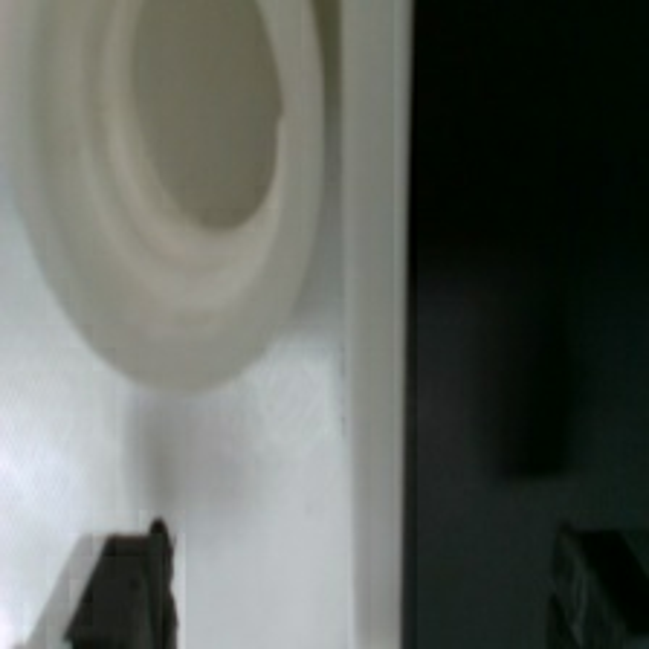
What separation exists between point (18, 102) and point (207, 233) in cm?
3.2

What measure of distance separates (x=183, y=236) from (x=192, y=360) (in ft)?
0.045

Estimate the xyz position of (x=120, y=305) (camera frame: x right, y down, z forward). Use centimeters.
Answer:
(-3.9, -0.1, 8.5)

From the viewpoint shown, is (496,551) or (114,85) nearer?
(114,85)

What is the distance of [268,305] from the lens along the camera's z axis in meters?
0.085

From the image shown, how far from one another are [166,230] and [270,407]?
0.094 feet

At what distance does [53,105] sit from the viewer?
0.078m

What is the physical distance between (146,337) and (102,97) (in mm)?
25

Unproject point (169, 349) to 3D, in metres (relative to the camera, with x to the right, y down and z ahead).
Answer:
(-0.030, 0.003, 0.086)

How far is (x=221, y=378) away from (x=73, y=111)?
0.036m

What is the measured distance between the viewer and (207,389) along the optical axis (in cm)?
8.8

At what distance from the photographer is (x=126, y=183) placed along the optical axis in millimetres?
84

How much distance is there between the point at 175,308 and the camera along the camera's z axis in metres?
0.086

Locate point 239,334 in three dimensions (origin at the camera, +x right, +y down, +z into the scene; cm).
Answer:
(-1.7, 0.2, 8.6)

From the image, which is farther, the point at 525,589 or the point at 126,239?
the point at 525,589

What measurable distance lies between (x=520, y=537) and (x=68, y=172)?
0.335 ft

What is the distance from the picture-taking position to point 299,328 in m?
0.092

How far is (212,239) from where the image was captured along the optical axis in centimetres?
8.8

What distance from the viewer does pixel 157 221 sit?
3.41 inches

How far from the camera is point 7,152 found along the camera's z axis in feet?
0.254
